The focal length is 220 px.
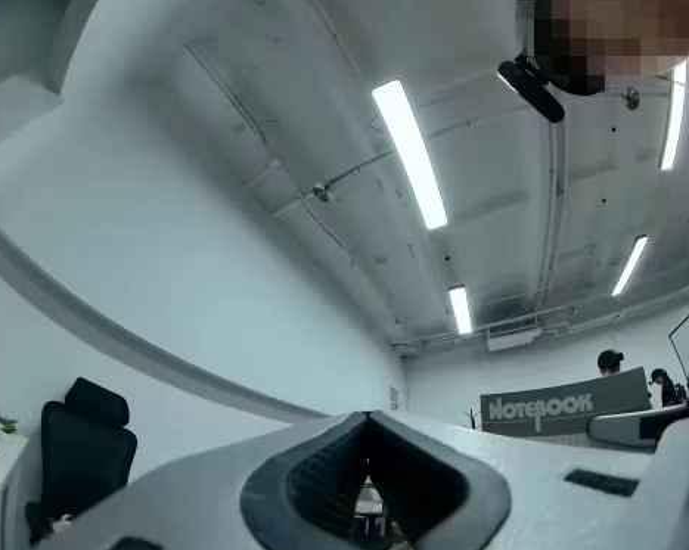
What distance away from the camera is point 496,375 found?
3.50 m

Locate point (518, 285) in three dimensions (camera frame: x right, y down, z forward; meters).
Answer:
(2.897, 0.103, 3.111)

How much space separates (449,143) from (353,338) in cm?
263.6

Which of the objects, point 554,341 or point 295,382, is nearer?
point 295,382

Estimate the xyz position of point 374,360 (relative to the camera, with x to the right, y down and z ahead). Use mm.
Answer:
(470, 1382, 3401)

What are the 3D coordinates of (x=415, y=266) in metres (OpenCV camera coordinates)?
(0.986, -0.137, 3.028)

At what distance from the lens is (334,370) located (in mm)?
2432

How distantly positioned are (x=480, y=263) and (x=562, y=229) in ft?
4.17

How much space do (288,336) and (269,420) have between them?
30.54 inches

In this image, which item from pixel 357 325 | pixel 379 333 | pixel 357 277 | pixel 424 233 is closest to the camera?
pixel 424 233

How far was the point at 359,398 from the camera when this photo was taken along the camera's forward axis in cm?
267.4

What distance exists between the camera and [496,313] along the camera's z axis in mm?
3674

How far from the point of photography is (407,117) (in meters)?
1.33

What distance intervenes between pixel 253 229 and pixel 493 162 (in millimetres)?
2520

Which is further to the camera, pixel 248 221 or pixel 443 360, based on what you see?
pixel 443 360

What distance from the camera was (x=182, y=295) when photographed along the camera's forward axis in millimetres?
1302

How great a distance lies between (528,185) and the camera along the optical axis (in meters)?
2.03

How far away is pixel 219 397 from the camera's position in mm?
1369

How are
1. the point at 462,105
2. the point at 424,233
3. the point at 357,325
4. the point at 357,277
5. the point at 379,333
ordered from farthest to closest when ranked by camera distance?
the point at 379,333 → the point at 357,325 → the point at 357,277 → the point at 424,233 → the point at 462,105

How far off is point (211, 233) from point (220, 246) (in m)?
0.12

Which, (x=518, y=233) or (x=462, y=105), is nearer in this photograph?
(x=462, y=105)

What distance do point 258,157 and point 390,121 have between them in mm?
1214

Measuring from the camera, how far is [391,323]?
3.74 m
